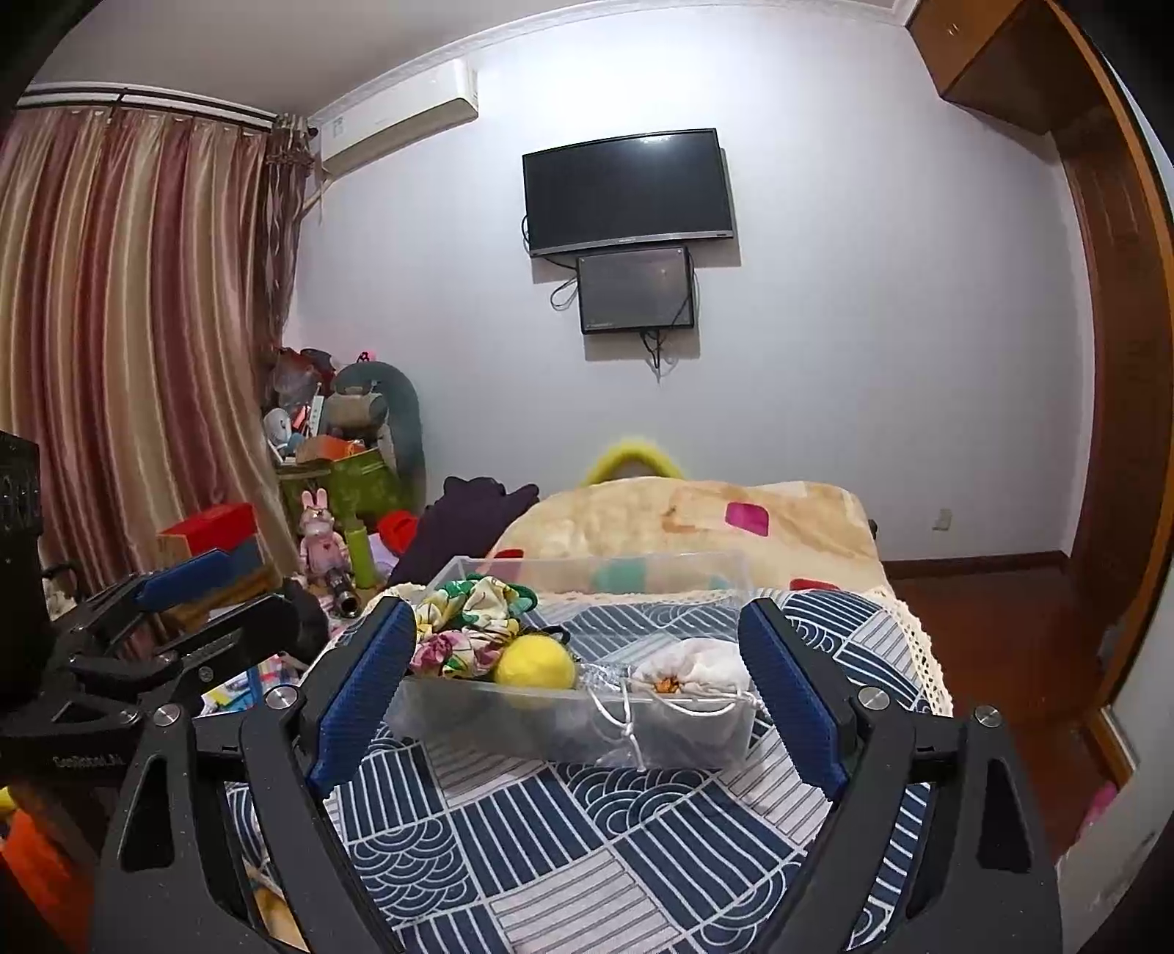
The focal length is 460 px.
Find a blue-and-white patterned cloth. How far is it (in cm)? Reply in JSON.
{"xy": [588, 830], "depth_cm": 19.8}
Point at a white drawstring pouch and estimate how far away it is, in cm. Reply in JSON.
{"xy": [690, 672], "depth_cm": 21.6}
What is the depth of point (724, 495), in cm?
86.7
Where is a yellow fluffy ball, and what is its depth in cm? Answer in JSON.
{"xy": [536, 661], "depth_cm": 24.5}
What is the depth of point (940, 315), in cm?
116.9
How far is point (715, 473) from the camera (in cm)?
160.8
